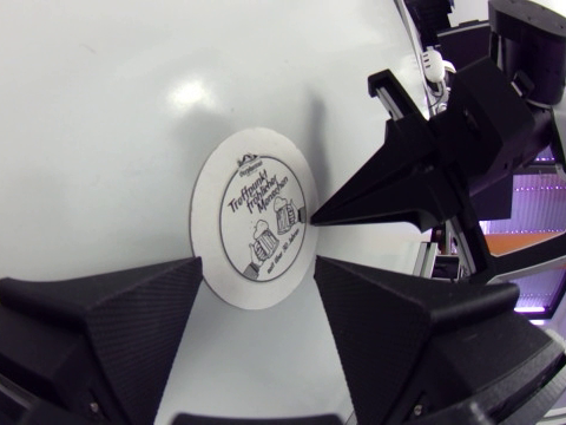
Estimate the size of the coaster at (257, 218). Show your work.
True span: about 10.0 cm
Opposite edges: (253, 129), (253, 309)
Span in pixels = 309 - 129 = 180 px
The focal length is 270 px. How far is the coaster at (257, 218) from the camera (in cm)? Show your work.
Depth = focal length * true span / span in pixels = 270 * 10.0 / 180 = 15.0 cm
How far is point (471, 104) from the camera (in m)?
0.09
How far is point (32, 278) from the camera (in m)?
0.07
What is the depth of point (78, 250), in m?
0.08
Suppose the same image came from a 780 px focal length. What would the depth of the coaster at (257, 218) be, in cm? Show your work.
Depth = focal length * true span / span in pixels = 780 * 10.0 / 180 = 43.3 cm
